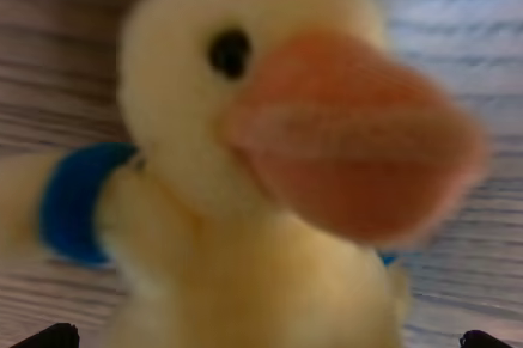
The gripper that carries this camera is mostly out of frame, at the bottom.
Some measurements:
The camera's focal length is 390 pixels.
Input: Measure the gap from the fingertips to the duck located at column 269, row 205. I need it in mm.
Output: about 45 mm
